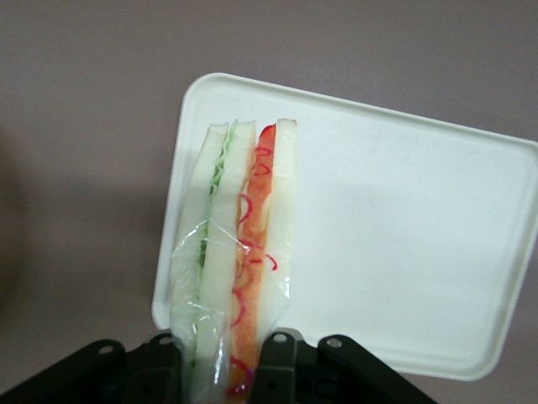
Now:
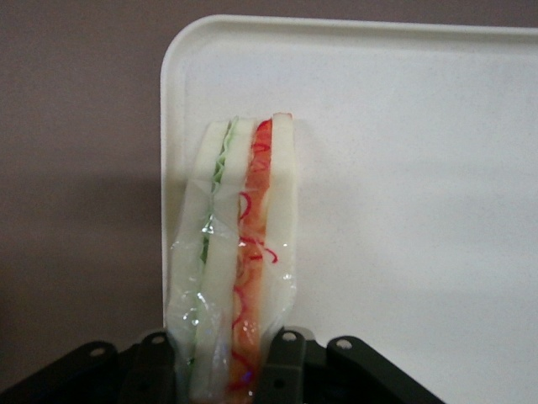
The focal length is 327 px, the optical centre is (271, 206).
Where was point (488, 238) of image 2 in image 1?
[364, 226]
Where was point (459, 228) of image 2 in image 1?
[348, 218]
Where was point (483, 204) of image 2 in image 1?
[363, 206]
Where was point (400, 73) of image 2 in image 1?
[324, 125]
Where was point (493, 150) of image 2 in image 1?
[370, 175]
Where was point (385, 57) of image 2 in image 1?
[317, 115]
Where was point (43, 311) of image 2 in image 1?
[80, 240]
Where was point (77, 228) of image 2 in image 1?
[115, 188]
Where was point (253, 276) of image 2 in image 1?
moved
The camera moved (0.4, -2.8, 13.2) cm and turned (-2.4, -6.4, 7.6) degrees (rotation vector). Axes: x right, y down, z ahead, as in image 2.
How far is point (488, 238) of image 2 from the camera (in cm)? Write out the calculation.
Same point in image 1: (364, 226)
Lens distortion: small
Without the rotation = (364, 226) rotated by (2.4, 6.4, -7.6) degrees = (406, 197)
Parallax in x = 406 - 488 = -82 px
Pixels from centre = 406 - 271 = 135 px
Depth = (focal length × move right - pixels from centre × move ahead) / parallax = (327 × 0.4 - 135 × 13.2) / (-82) = (130.8 - 1782) / (-82) = -1651.2 / (-82) = 20.1 cm
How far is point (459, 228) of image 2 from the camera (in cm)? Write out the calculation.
Same point in image 1: (348, 218)
Lens distortion: small
Without the rotation = (348, 218) rotated by (2.4, 6.4, -7.6) degrees = (388, 191)
Parallax in x = 388 - 459 = -71 px
Pixels from centre = 388 - 271 = 117 px
Depth = (focal length × move right - pixels from centre × move ahead) / parallax = (327 × 0.4 - 117 × 13.2) / (-71) = (130.8 - 1544.4) / (-71) = -1413.6 / (-71) = 19.9 cm
